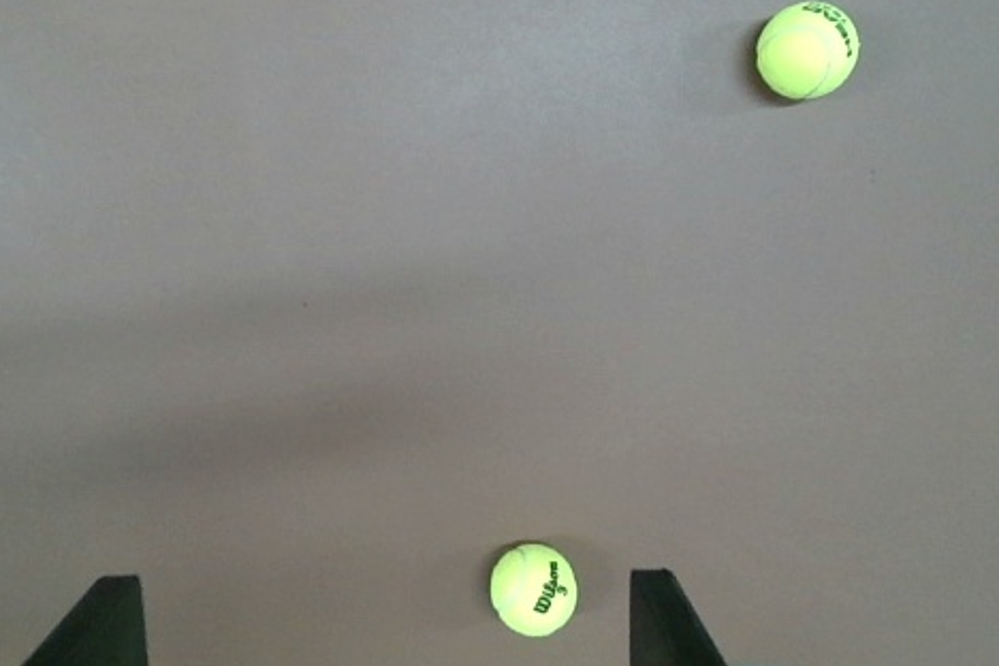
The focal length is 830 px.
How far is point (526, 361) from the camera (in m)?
0.663
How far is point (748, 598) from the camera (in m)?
0.693
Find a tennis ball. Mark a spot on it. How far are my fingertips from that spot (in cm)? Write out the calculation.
Where the fingertips would meet: at (387, 583), depth ≈ 16.4 cm
Tennis ball: at (810, 43), depth ≈ 56.2 cm
Ahead = object depth - fingertip depth = 56.2 - 16.4 = 39.8 cm
Right of the fingertips ≈ 26.2 cm
Down from the fingertips ≈ -22.4 cm
Distance = sqrt(ahead^2 + right^2 + down^2) = sqrt(39.8^2 + 26.2^2 + (-22.4)^2) = 52.7 cm
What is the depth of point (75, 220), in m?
0.651
